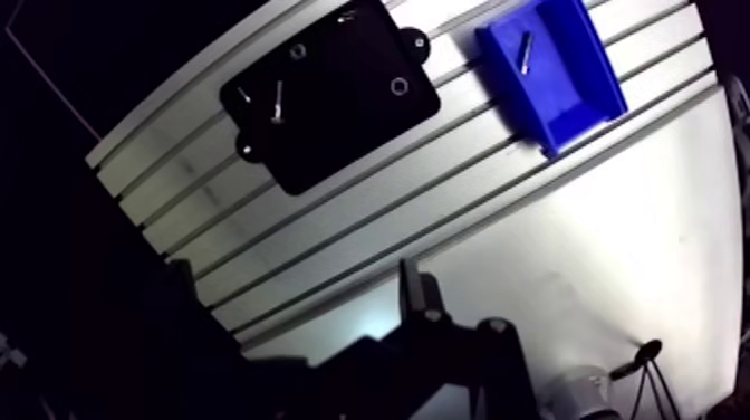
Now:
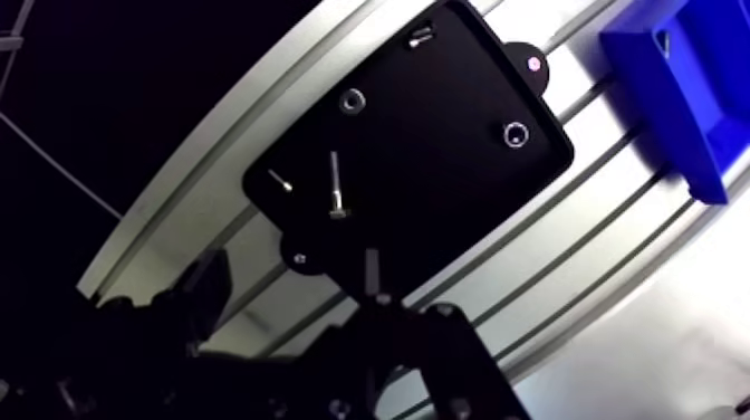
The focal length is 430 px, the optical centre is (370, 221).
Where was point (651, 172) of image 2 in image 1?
[509, 133]
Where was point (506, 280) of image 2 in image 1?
[387, 192]
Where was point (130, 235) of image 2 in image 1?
[135, 122]
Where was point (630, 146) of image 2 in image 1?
[492, 110]
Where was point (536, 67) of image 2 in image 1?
[420, 45]
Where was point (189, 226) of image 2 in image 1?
[178, 120]
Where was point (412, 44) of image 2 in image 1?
[339, 20]
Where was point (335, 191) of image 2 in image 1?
[277, 106]
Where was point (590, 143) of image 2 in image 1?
[459, 102]
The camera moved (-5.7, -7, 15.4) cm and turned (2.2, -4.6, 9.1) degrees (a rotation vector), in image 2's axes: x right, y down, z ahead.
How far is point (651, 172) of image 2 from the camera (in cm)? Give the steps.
Same point in image 1: (509, 133)
Lens distortion: too large to triangulate
Depth: about 30.3 cm
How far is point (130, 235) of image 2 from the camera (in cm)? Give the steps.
Same point in image 1: (135, 122)
Lens distortion: too large to triangulate
Depth: about 32.1 cm
